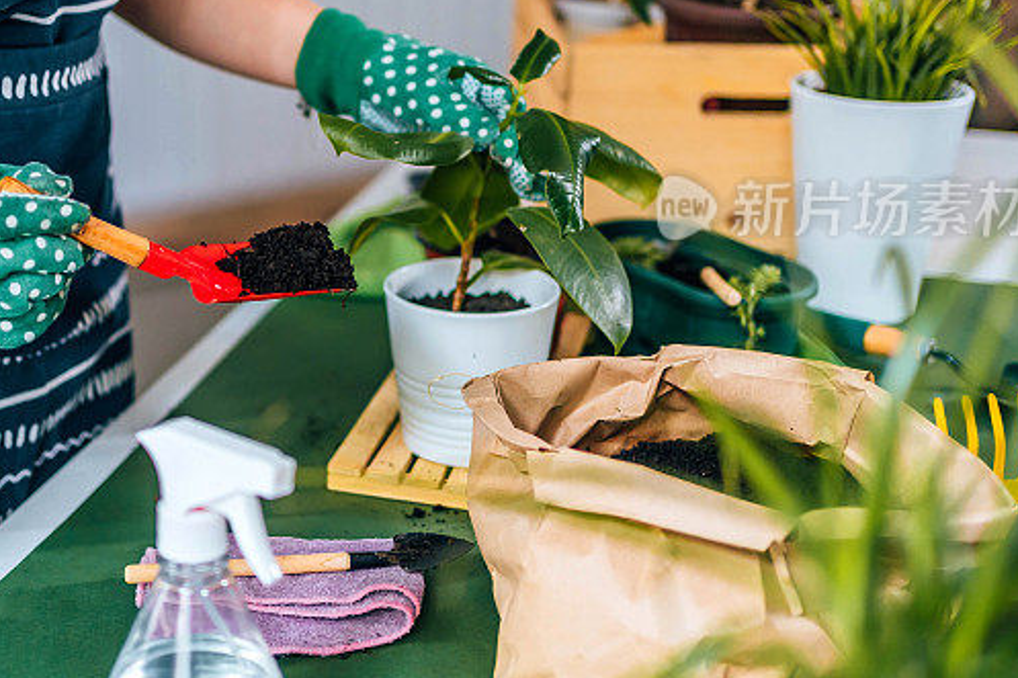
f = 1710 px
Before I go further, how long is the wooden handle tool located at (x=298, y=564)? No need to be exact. 21 cm
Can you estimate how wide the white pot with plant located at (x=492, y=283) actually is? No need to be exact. 24 cm
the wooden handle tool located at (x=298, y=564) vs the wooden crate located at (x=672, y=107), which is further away the wooden crate
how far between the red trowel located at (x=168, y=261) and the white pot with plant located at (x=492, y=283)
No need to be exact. 25 cm
